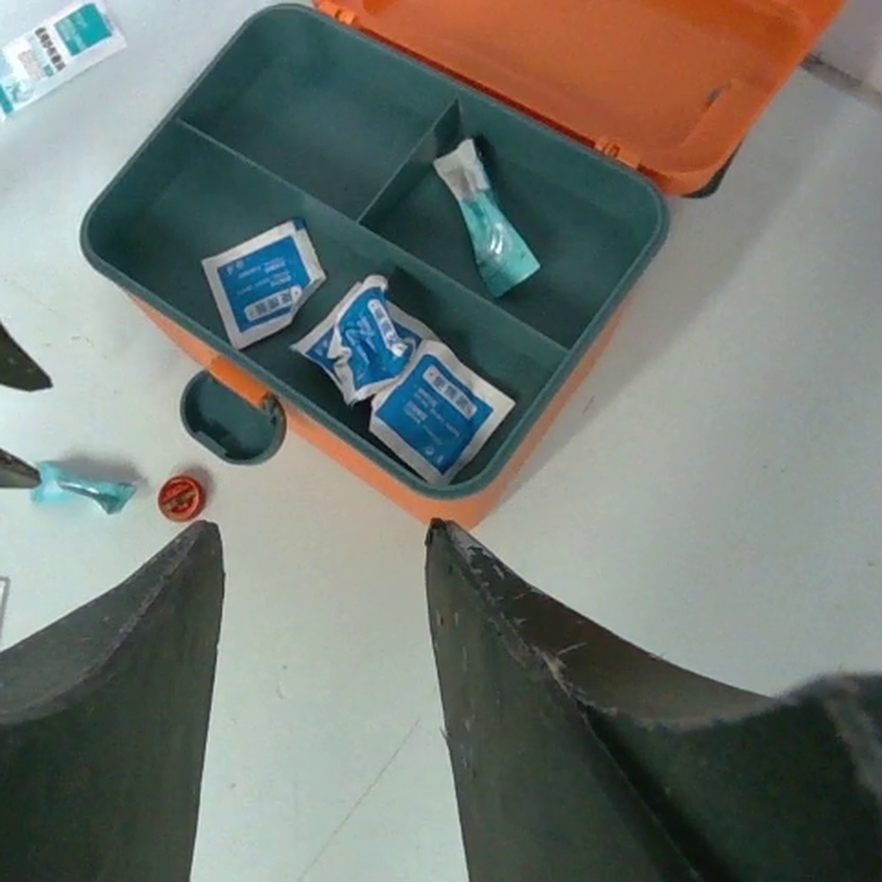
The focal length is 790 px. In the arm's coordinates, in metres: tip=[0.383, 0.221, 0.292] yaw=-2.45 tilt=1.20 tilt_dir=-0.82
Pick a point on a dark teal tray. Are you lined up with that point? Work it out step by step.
Dark teal tray: pixel (305, 133)
Spot straight below the gripper: (415, 640)
Gap right in the picture ≈ -0.036 m
Gap up in the picture ≈ 0.227 m
Picture right, in the arm's axes = (cos(yaw), sin(yaw)) = (cos(-2.45), sin(-2.45)) = (-0.770, -0.638)
Picture up, in the arm's axes = (-sin(yaw), cos(yaw)) = (0.638, -0.770)
Move = gap right * picture right + gap up * picture up = -0.036 * (-0.770, -0.638) + 0.227 * (0.638, -0.770) = (0.173, -0.152) m
New position = tip + move = (0.383, 0.221) + (0.173, -0.152) = (0.556, 0.069) m
Distance to move = sqrt(0.173^2 + (-0.152)^2) = 0.230 m
Lined up (within 0.02 m)? 0.230 >= 0.02, so no
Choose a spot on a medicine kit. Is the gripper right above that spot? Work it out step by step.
Medicine kit: pixel (603, 92)
Spot straight below the gripper: (415, 640)
Gap right in the picture ≈ 0.104 m
Gap up in the picture ≈ 0.242 m
Picture right, in the arm's axes = (cos(yaw), sin(yaw)) = (cos(-2.45), sin(-2.45)) = (-0.770, -0.638)
Picture up, in the arm's axes = (-sin(yaw), cos(yaw)) = (0.638, -0.770)
Move = gap right * picture right + gap up * picture up = 0.104 * (-0.770, -0.638) + 0.242 * (0.638, -0.770) = (0.074, -0.253) m
New position = tip + move = (0.383, 0.221) + (0.074, -0.253) = (0.457, -0.032) m
Distance to move = sqrt(0.074^2 + (-0.253)^2) = 0.264 m
Lined up (within 0.02 m)? 0.264 >= 0.02, so no
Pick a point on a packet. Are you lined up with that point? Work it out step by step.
Packet: pixel (506, 261)
Spot straight below the gripper: (415, 640)
Gap right in the picture ≈ 0.052 m
Gap up in the picture ≈ 0.145 m
Picture right, in the arm's axes = (cos(yaw), sin(yaw)) = (cos(-2.45), sin(-2.45)) = (-0.770, -0.638)
Picture up, in the arm's axes = (-sin(yaw), cos(yaw)) = (0.638, -0.770)
Move = gap right * picture right + gap up * picture up = 0.052 * (-0.770, -0.638) + 0.145 * (0.638, -0.770) = (0.052, -0.145) m
New position = tip + move = (0.383, 0.221) + (0.052, -0.145) = (0.435, 0.076) m
Distance to move = sqrt(0.052^2 + (-0.145)^2) = 0.154 m
Lined up (within 0.02 m)? 0.154 >= 0.02, so no
